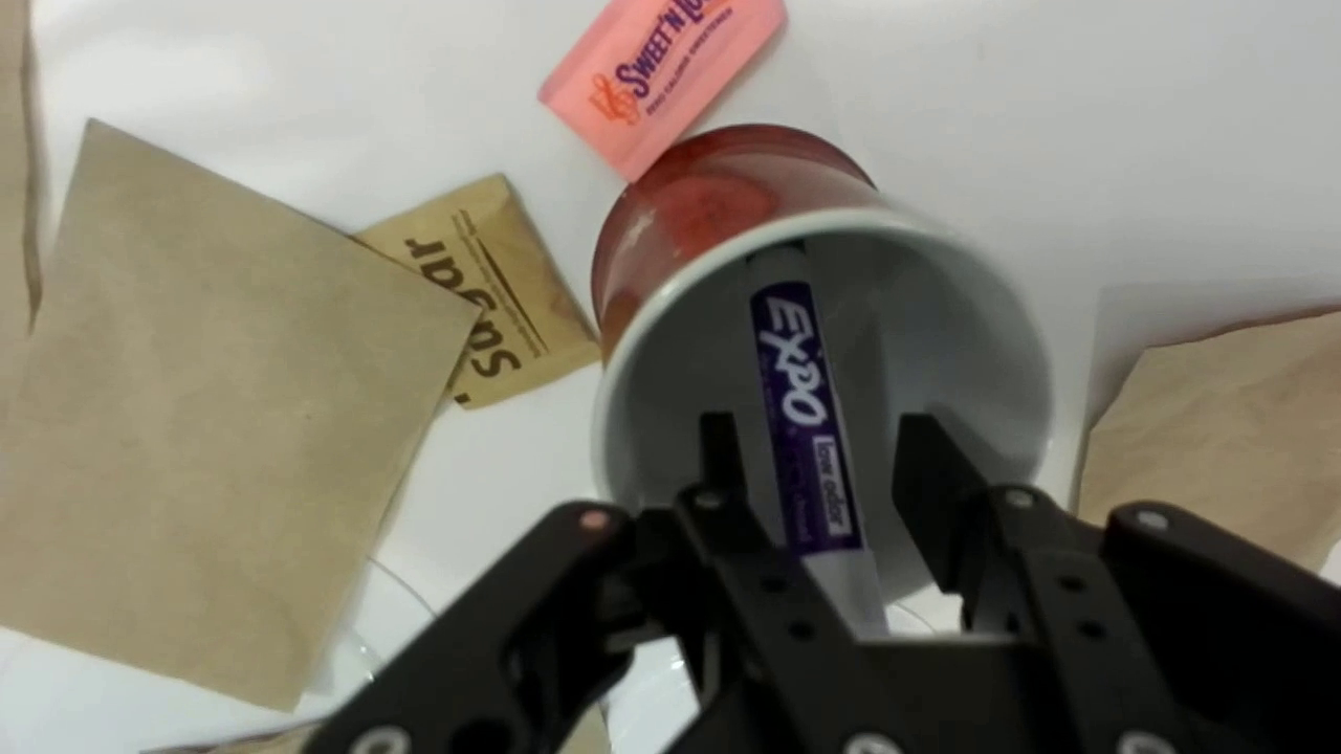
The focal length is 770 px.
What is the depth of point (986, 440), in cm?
16.5
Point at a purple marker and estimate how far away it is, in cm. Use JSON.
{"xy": [805, 407], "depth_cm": 17.0}
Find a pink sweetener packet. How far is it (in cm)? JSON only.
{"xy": [659, 85], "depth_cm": 19.3}
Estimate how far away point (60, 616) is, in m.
0.25
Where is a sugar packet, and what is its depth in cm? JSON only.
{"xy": [491, 294], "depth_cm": 22.1}
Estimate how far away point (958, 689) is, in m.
0.09
